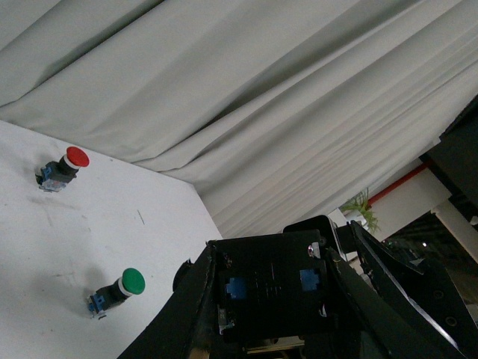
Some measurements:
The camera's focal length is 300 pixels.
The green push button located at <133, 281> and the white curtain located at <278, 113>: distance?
0.566 m

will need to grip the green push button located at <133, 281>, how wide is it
0.037 m

